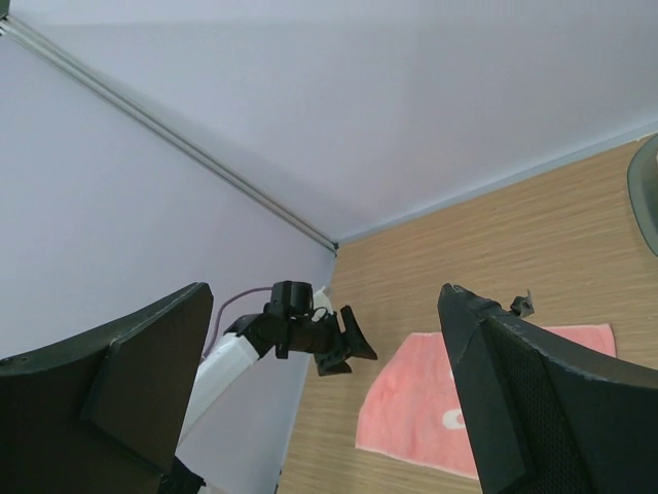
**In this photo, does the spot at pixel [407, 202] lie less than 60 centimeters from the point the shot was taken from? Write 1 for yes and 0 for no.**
0

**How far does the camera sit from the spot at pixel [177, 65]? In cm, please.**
82.3 centimeters

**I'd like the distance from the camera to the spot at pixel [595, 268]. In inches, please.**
24.7 inches

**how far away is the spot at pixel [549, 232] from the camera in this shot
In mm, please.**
721 millimeters

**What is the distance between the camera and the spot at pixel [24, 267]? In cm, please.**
75.8 centimeters

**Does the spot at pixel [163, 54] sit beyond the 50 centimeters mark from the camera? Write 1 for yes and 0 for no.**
1

